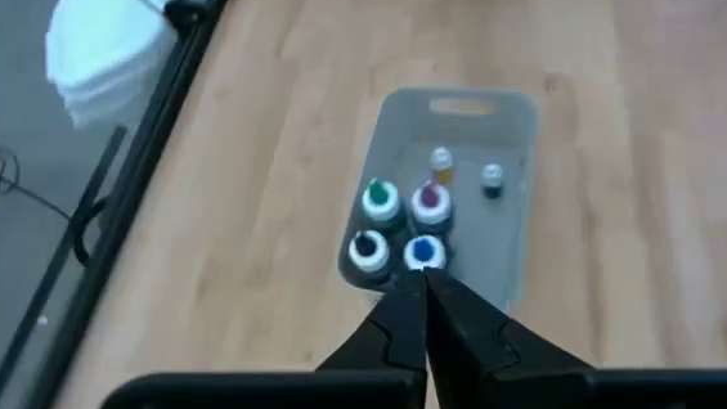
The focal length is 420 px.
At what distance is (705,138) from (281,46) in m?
0.504

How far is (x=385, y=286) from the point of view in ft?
1.049

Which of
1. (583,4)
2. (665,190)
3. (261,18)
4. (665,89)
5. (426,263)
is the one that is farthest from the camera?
(261,18)

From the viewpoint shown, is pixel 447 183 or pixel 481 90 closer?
pixel 481 90

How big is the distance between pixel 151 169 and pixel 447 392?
535 millimetres

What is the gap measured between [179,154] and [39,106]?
1.990 meters

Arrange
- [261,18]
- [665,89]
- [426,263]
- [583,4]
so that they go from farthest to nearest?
[261,18] → [583,4] → [665,89] → [426,263]

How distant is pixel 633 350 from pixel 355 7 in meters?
0.519

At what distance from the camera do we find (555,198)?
1.268ft

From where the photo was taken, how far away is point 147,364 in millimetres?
411

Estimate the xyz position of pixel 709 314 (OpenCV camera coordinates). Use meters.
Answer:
(0.272, 0.087, 0.313)

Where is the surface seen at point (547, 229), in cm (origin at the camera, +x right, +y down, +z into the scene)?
(16.9, 2.3, 37.5)

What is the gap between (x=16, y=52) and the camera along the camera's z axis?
224.1 cm

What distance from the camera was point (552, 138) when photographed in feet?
1.365

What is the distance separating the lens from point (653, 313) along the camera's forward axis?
0.324 meters

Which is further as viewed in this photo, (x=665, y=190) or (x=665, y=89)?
(x=665, y=89)

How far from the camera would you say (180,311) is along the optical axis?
16.89 inches

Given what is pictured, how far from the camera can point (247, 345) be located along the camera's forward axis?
396 mm

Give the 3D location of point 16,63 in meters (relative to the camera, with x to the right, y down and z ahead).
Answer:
(-1.776, -0.722, 2.192)

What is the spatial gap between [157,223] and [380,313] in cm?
47.7

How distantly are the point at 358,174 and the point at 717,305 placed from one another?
13.25 inches

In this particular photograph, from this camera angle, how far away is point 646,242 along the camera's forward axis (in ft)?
1.144

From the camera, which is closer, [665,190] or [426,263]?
[426,263]
